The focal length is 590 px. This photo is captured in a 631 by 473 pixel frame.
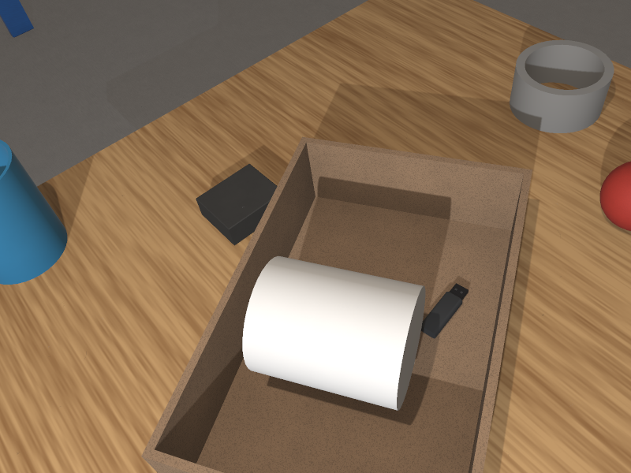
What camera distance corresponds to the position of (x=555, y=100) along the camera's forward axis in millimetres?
582

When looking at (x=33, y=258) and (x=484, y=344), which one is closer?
(x=484, y=344)

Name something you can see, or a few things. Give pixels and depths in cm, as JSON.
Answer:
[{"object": "plug", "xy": [443, 310], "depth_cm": 48.2}, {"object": "mug", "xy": [334, 329], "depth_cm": 37.8}, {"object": "box", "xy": [237, 202], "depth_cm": 56.6}]

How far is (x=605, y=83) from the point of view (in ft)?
1.896

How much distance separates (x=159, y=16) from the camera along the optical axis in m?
2.685

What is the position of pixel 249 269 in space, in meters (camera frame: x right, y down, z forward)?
(-0.051, 0.026, 0.463)

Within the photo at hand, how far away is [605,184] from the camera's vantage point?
1.676 feet

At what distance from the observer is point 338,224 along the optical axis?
564 mm

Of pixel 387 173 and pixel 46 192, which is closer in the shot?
pixel 387 173

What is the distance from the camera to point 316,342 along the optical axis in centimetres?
38.0

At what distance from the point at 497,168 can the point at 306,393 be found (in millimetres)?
238

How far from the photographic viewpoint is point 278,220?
19.86 inches

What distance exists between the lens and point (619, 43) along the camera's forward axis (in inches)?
85.74

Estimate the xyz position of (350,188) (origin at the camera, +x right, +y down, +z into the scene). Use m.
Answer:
(0.033, -0.046, 0.563)

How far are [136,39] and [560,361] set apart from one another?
252.7cm

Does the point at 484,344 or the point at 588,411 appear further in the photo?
the point at 484,344

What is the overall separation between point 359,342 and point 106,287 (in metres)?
0.285

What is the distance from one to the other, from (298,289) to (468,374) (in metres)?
0.158
